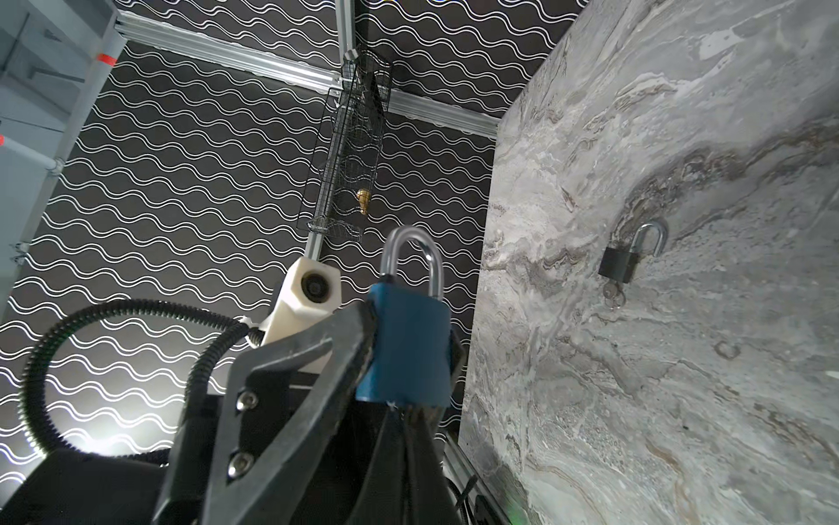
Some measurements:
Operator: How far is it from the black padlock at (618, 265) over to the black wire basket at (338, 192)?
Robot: 58.9 cm
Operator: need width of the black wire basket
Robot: 15.7 cm
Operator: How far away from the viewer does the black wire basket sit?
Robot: 71.5 cm
